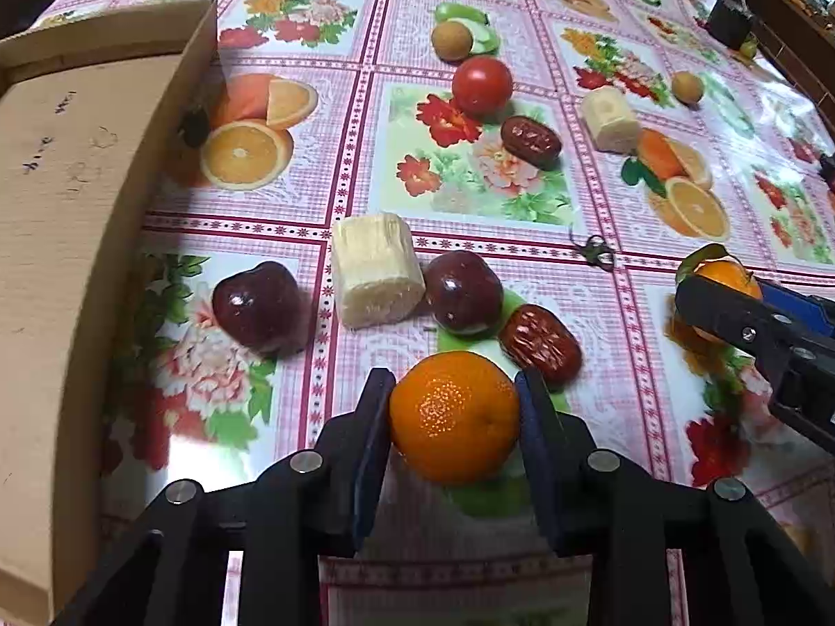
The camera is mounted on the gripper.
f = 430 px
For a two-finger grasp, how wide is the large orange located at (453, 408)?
1.3 in

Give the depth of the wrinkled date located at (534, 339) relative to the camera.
5.5 in

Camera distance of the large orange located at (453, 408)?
3.9 in

